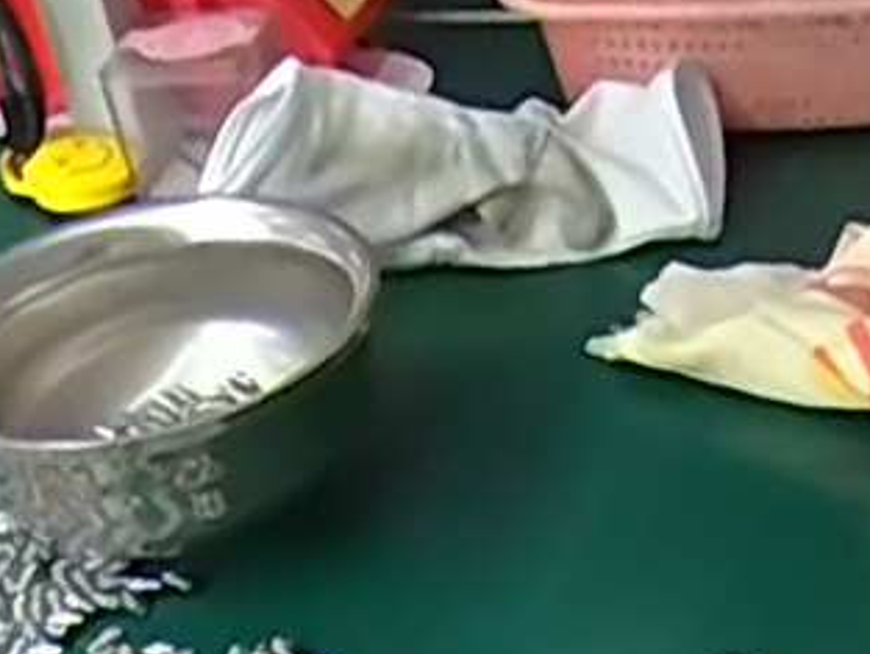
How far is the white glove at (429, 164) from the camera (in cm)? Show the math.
Opposite edges: (204, 161), (727, 171)
True size ~ 18.5 cm
Size in the image = sqrt((727 - 204)**2 + (171 - 161)**2) = 523 px
Focal length ~ 1590 px
Distance from the camera = focal length * true size / size in the image = 1590 * 18.5 / 523 = 56.2 cm
